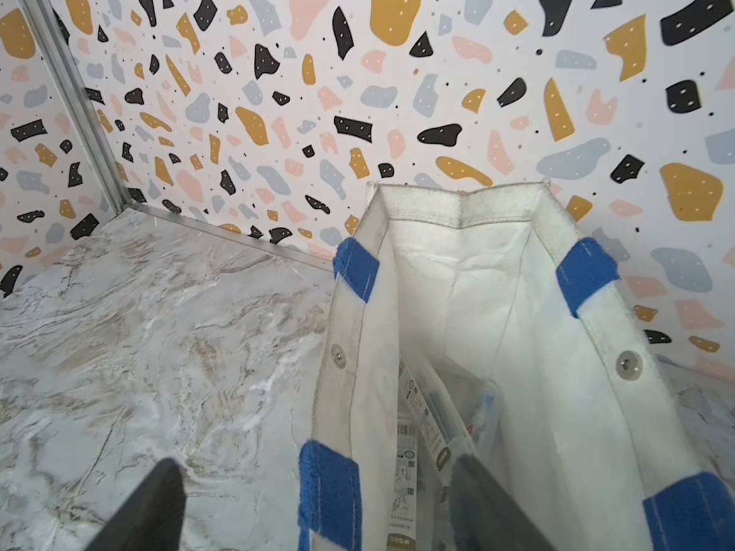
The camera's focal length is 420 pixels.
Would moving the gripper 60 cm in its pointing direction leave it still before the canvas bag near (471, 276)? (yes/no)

No

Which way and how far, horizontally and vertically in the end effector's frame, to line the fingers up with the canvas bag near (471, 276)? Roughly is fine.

It's 13 cm to the right and 10 cm down in the gripper's frame.

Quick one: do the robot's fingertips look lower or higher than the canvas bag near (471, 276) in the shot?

The robot's fingertips are lower in the shot.

